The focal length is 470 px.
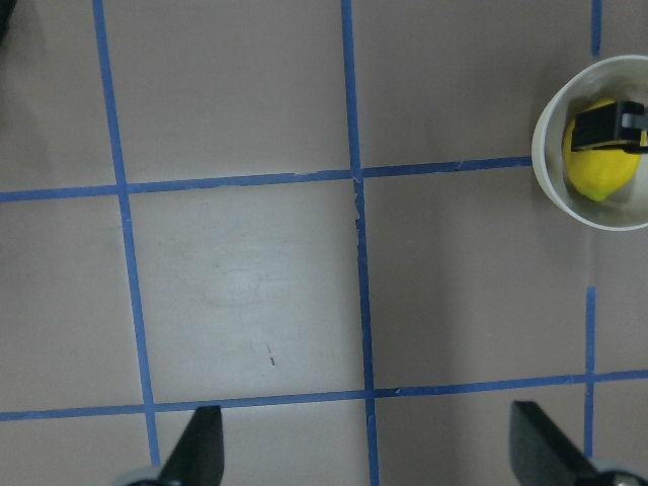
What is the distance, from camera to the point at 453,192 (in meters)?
0.477

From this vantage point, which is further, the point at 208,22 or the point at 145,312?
the point at 145,312

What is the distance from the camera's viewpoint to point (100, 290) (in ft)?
1.604

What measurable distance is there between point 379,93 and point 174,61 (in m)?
0.201

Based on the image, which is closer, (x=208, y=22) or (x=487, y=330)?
(x=208, y=22)

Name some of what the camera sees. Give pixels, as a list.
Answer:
- bowl (547, 152)

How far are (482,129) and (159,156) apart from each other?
323 mm

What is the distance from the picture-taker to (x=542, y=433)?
0.406ft

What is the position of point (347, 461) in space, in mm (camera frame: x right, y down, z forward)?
(23, 240, 521)

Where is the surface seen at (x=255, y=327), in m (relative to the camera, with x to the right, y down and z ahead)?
(-0.075, 0.087, 0.497)

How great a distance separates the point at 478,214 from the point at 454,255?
0.049 meters

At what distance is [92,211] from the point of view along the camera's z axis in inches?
18.76

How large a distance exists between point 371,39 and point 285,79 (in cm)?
9.1

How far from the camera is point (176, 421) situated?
51.2 cm

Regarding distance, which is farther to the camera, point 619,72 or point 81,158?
point 81,158

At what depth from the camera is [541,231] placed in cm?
48.5

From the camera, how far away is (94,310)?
19.38 inches

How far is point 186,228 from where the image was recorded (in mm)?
480
